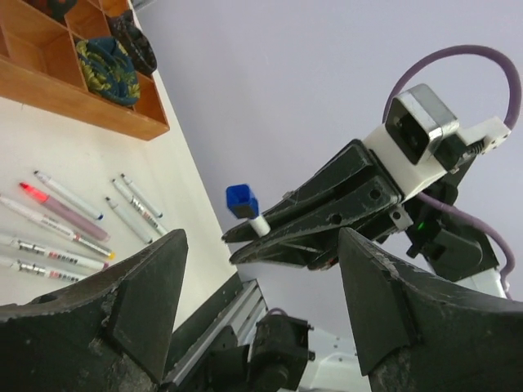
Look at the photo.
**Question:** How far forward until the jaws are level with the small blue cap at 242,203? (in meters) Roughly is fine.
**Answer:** 0.02 m.

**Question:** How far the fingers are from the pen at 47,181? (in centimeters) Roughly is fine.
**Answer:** 28 cm.

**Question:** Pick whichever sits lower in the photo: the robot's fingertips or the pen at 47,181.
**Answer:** The robot's fingertips.

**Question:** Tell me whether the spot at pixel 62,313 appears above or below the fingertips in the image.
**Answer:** Below.

